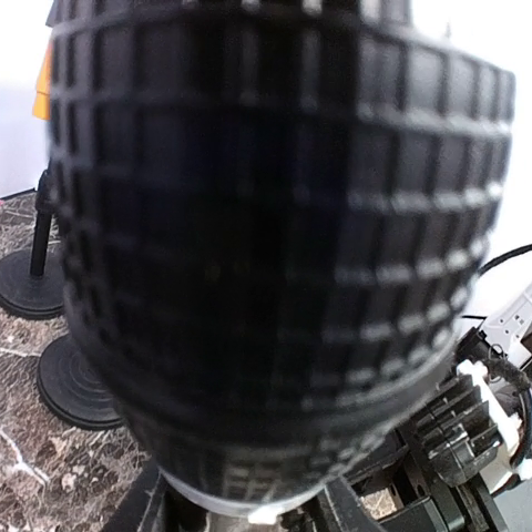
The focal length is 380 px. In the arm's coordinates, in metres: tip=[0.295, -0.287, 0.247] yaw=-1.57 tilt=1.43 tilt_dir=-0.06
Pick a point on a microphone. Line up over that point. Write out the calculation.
Microphone: at (278, 171)
Spot straight below the gripper: below the image
Offset right in the image ~ -0.031 m
Offset up in the image ~ -0.014 m (measured in the arm's xy plane; from this camera angle, the point appears above the landing spot)
Image right, in the arm's axes = (cos(yaw), sin(yaw)) = (cos(-1.57), sin(-1.57)) = (0.001, -1.000)
Image up, in the arm's axes = (-sin(yaw), cos(yaw)) = (1.000, 0.001)
Move = offset right * image right + offset up * image up = -0.031 * (0.001, -1.000) + (-0.014) * (1.000, 0.001) = (-0.014, 0.031) m
Goal = tip + move = (0.295, -0.287) + (-0.014, 0.031) = (0.281, -0.256) m
Distance to move = sqrt((-0.014)**2 + 0.031**2) = 0.034 m
Lined up before moving (within 0.02 m)? 0.034 >= 0.02, so no
